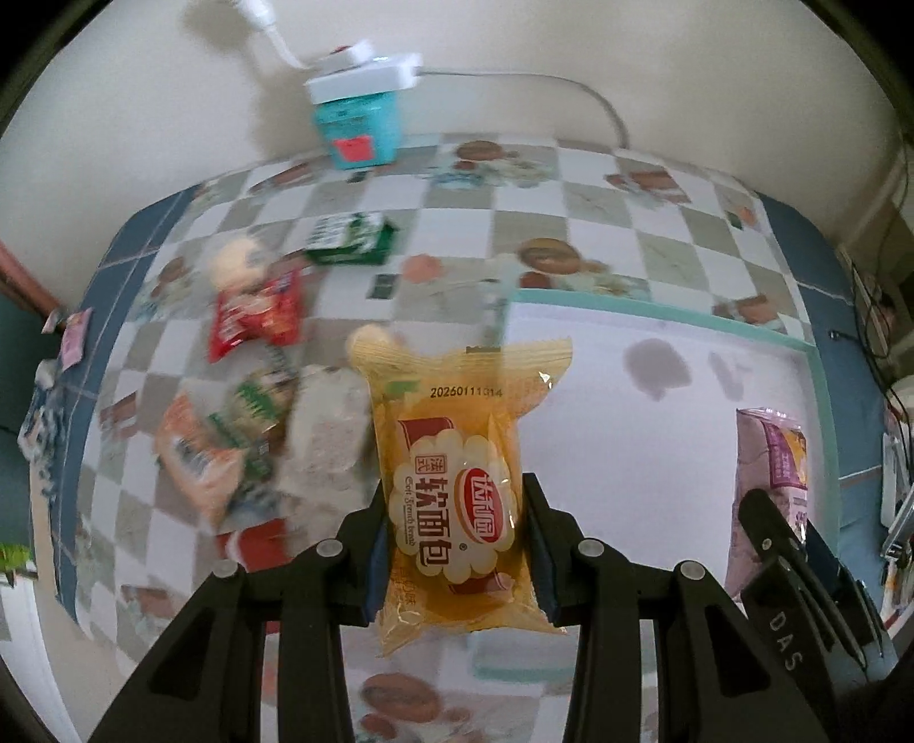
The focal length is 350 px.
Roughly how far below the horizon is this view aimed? 66°.
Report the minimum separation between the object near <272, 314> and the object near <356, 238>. 1.7cm.
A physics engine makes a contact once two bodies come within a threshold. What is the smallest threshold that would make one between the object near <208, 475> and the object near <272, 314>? 3.3cm.
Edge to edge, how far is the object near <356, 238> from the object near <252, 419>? 9.7cm.
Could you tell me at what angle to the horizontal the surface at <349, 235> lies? 5°.
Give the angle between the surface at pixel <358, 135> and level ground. 82°.
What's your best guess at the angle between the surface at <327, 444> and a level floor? 11°.
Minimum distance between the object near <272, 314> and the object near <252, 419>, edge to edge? 1.9cm.
